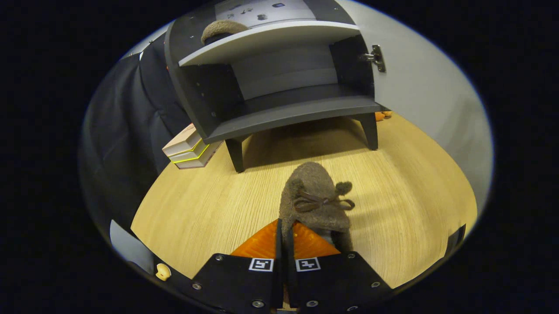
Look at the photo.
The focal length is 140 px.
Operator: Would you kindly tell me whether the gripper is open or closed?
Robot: It looks nearly closed.
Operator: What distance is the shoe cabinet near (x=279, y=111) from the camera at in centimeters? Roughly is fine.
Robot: Approx. 25 centimetres
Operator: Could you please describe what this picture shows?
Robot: A fisheye view from a gripper shows a brown shoe with a bow on a light wooden surface, in front of a small dark cabinet with an open, empty compartment.
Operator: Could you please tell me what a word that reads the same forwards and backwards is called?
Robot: A word like that is called a palindrome.
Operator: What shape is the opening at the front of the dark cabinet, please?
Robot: The opening is roughly rectangular, though the lens makes it look curved.
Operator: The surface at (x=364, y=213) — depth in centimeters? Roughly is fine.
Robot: Approx. 17 centimetres
